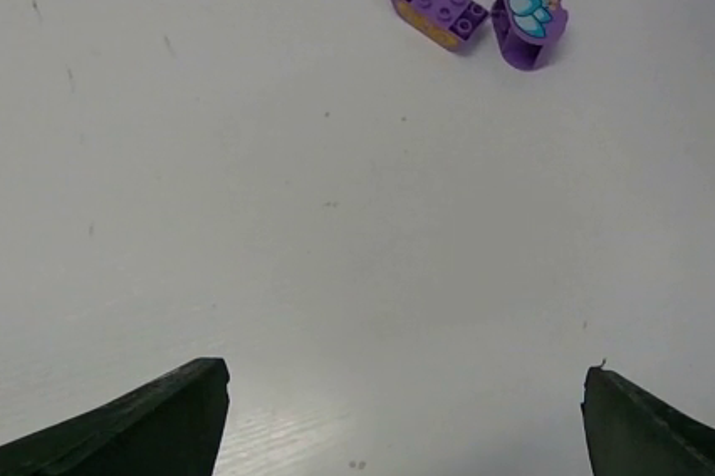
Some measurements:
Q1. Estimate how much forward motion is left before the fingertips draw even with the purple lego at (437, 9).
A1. 0.347 metres

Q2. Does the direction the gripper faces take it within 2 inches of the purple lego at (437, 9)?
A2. Nope

